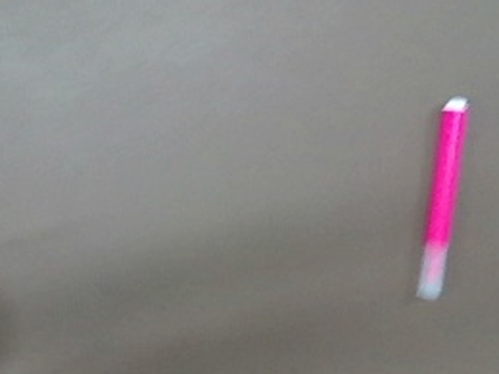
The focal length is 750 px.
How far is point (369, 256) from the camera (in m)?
0.503
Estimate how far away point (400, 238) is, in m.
0.503
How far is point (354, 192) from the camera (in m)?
0.496
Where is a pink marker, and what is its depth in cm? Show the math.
Position in the image: (446, 173)
Edges: (429, 300), (456, 98)
Size in pixels = sqrt((456 - 429)^2 + (300 - 98)^2) = 204 px
Actual size: about 13.7 cm
Distance from the camera = focal length * actual size / size in pixels = 750 * 13.7 / 204 = 50.4 cm
